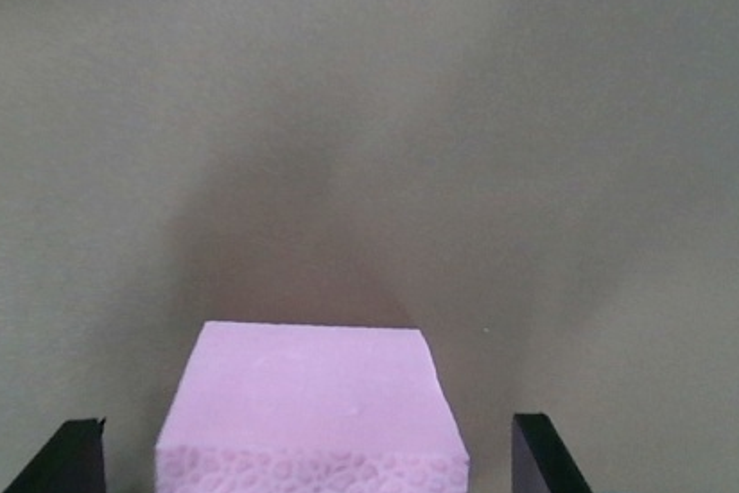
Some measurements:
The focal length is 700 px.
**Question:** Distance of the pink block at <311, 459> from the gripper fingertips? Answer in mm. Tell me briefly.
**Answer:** The pink block at <311, 459> sits 38 mm from the gripper's fingertips.

